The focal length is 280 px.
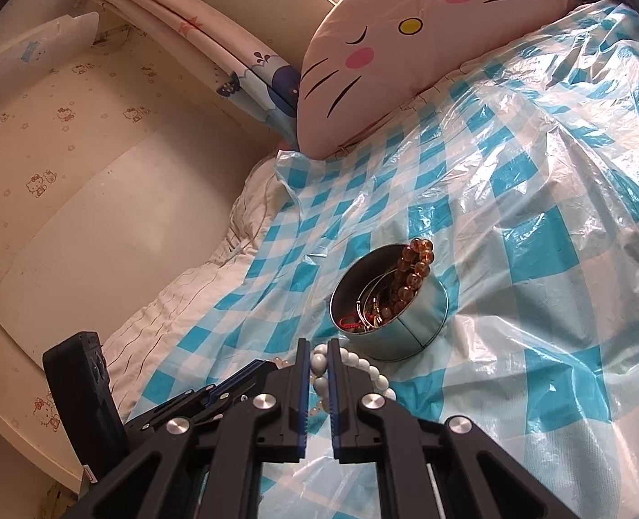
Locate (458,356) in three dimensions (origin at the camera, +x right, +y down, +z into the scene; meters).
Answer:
(0.095, 0.064, 0.163)

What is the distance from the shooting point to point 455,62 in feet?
1.83

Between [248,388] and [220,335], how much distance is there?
0.949 ft

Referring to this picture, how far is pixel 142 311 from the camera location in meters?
0.58

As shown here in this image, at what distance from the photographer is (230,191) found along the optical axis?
3.574ft

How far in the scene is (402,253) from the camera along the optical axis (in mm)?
248

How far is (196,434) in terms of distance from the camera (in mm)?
62

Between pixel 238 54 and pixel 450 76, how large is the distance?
75.5 cm

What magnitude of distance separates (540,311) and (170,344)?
520mm

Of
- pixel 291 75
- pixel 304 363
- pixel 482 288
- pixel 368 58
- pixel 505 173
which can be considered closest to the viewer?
pixel 304 363

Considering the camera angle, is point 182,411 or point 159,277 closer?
point 182,411

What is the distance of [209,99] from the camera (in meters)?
1.16

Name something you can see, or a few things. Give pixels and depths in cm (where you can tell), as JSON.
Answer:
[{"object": "white bead bracelet", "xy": [362, 366]}, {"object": "tin", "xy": [403, 321], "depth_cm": 19.4}]

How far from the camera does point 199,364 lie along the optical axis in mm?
381

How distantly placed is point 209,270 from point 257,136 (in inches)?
33.27

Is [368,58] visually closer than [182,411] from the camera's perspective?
No

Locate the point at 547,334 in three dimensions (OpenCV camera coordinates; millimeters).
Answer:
(143, 43, 125)

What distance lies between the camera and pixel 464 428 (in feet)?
0.19
